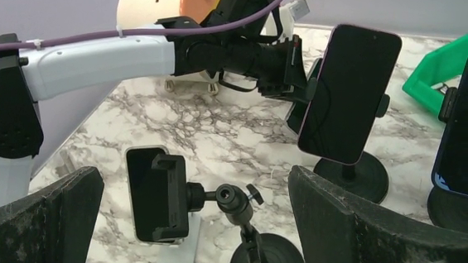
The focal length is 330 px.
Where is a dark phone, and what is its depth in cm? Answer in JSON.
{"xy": [148, 184], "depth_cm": 48.4}
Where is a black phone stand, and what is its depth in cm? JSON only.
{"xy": [364, 179], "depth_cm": 49.6}
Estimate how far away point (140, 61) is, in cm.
40.1
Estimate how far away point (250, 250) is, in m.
0.355
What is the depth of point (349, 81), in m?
0.345
